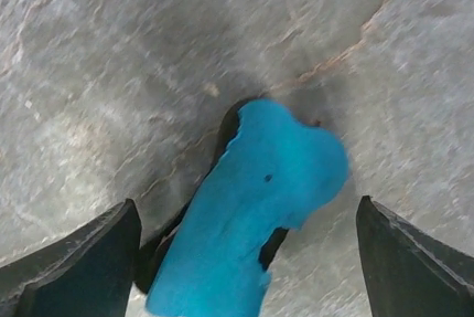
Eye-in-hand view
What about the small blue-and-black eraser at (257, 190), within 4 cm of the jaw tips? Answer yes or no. Yes.
